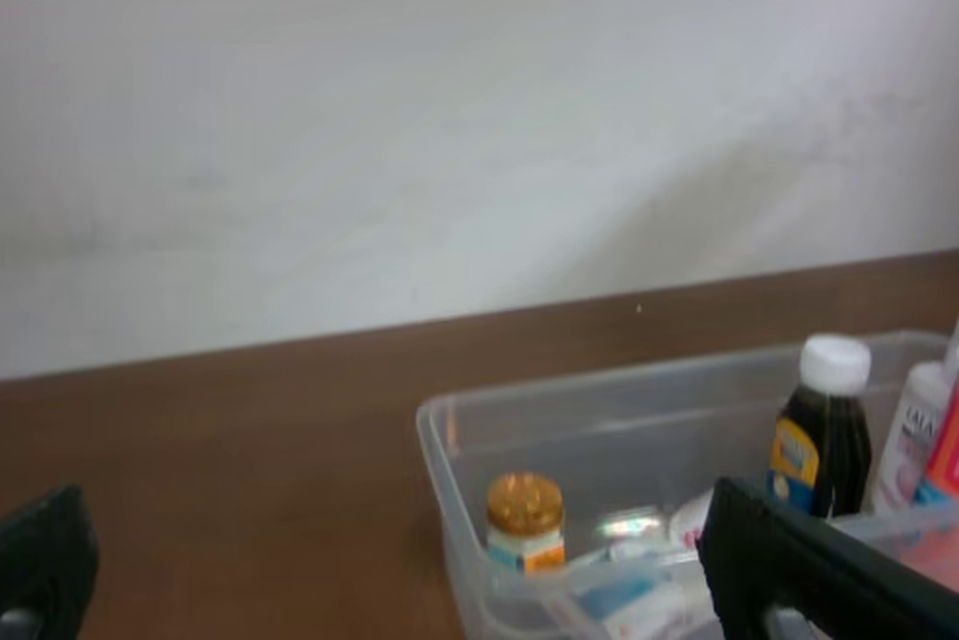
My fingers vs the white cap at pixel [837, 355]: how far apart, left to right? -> 0.222 m to the right.
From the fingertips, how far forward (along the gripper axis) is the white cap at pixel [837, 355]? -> 0.205 m.
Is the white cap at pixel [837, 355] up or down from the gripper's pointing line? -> Down.
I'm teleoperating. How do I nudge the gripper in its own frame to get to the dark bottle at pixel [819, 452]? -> 0.221 m to the right, then 0.152 m down, then 0.192 m forward.
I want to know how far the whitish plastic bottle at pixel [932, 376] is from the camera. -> 0.328 m.
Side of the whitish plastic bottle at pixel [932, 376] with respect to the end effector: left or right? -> Right.
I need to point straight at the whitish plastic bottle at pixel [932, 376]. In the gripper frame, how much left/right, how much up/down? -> 0.277 m to the right, then 0.112 m down.
